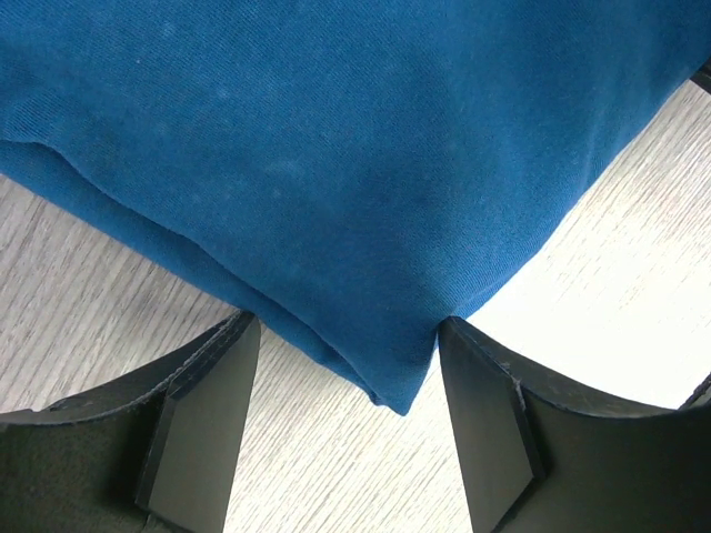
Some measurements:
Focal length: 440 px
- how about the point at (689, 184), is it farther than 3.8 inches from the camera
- yes
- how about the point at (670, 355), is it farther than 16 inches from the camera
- no
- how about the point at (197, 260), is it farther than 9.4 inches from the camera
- no
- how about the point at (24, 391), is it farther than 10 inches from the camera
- no
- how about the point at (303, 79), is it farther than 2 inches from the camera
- yes
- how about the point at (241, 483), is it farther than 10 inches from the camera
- no
